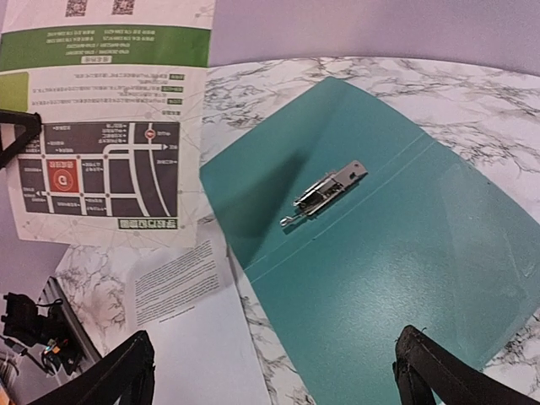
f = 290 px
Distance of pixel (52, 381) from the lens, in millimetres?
403 mm

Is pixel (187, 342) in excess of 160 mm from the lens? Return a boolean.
true

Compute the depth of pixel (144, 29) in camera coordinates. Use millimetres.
200 mm

